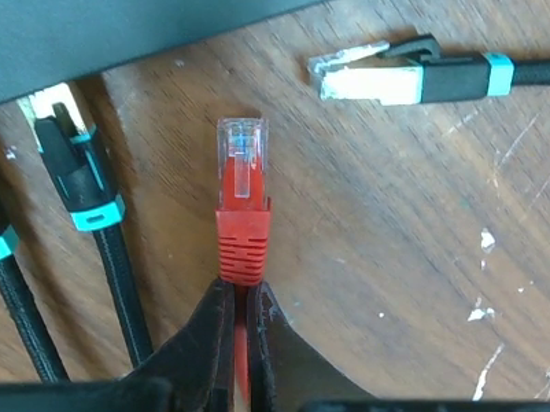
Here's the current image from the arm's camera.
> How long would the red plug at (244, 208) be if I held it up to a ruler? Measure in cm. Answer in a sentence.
My estimate is 4.1 centimeters.
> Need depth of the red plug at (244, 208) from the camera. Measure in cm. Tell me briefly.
12.5 centimeters.
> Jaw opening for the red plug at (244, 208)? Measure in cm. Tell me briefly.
About 1.2 centimeters, judging by the image.
